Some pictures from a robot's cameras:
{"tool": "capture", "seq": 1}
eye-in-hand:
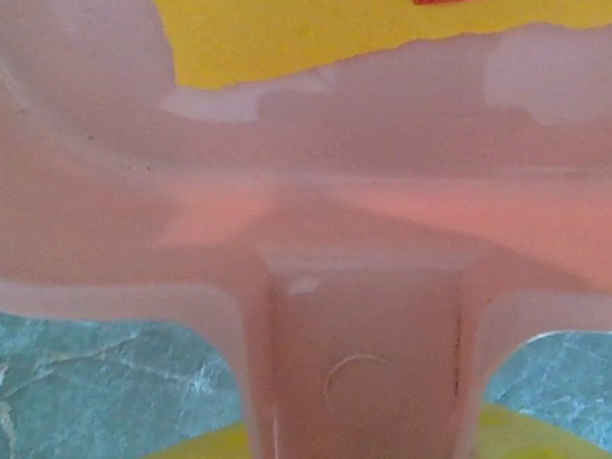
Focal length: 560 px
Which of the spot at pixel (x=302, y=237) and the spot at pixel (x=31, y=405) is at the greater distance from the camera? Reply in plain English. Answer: The spot at pixel (x=31, y=405) is deeper.
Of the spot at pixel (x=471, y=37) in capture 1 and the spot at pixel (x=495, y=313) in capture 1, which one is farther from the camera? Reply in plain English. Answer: The spot at pixel (x=471, y=37) in capture 1 is the more distant one.
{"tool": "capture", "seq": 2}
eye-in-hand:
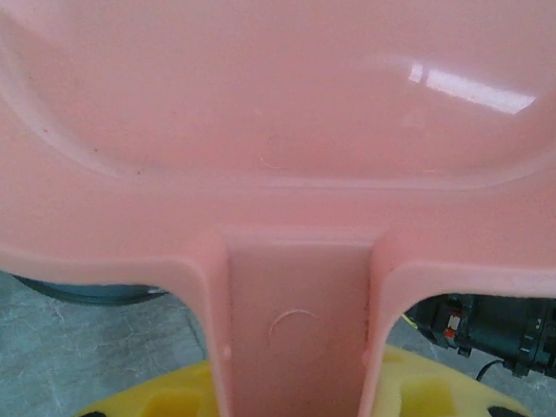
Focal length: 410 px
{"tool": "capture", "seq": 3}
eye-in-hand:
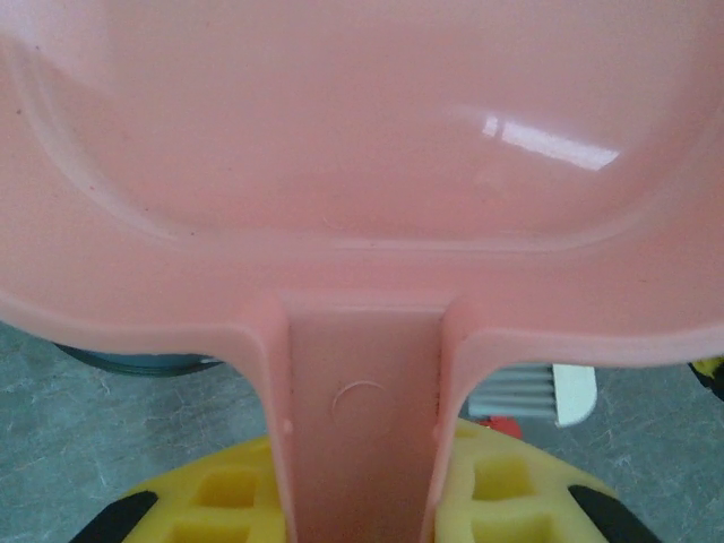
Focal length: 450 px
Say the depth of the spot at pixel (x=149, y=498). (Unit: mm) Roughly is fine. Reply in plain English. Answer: Roughly 61 mm from the viewpoint.
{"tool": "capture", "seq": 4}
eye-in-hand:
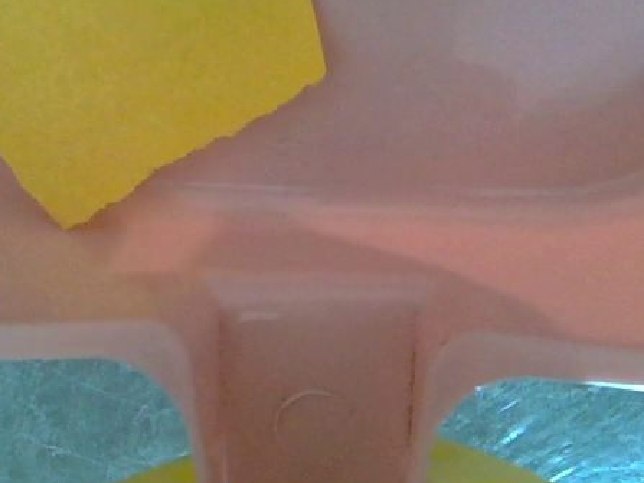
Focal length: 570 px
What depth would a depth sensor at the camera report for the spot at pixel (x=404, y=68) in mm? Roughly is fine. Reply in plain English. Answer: Close to 79 mm.
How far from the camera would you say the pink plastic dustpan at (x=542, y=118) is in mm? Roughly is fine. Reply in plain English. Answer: I'd estimate 81 mm.
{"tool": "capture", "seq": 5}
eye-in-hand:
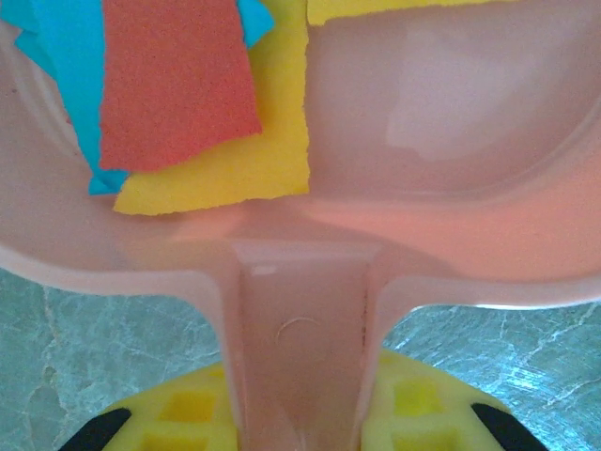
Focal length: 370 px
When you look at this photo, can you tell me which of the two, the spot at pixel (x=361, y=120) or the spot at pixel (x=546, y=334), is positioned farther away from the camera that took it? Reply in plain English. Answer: That's the spot at pixel (x=546, y=334).
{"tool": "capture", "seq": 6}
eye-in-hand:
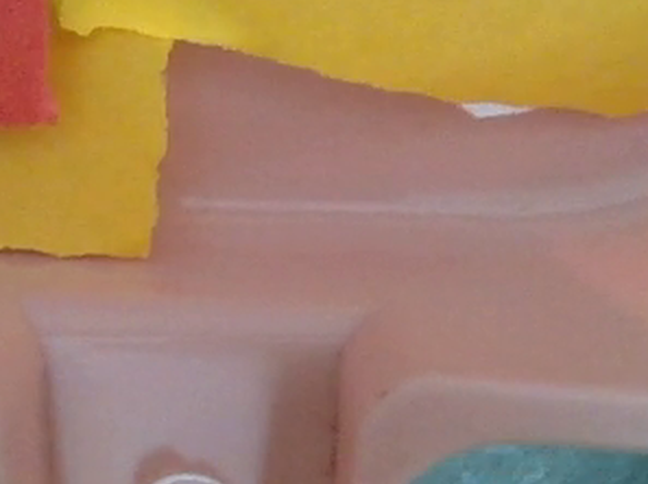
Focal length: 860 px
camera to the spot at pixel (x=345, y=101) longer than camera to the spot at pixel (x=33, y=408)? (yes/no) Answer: Yes.
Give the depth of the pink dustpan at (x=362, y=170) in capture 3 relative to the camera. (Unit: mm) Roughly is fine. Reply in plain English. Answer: The pink dustpan at (x=362, y=170) in capture 3 sits about 81 mm away.
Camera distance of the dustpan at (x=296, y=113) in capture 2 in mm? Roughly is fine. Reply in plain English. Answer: Its depth is about 81 mm.
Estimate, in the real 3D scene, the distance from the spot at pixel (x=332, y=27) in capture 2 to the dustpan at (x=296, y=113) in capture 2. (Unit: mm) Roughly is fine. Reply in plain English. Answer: Approximately 17 mm.
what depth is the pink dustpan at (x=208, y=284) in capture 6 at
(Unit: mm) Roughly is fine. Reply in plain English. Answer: Estimated at 70 mm.
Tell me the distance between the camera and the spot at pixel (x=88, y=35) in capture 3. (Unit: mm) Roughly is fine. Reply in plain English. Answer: 78 mm.
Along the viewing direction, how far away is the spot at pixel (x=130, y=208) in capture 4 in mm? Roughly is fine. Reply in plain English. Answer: Depth: 81 mm.
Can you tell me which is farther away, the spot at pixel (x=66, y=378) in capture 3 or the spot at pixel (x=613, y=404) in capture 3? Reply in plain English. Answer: That's the spot at pixel (x=613, y=404) in capture 3.
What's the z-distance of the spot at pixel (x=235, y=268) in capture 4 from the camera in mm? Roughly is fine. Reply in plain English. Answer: The camera is 69 mm from the spot at pixel (x=235, y=268) in capture 4.
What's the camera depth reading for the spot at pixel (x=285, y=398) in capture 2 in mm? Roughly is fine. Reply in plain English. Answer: I'd say 66 mm.
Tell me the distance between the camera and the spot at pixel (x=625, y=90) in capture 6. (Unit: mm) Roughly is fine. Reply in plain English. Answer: The spot at pixel (x=625, y=90) in capture 6 sits about 85 mm away.
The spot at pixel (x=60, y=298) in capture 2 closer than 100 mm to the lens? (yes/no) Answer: No.
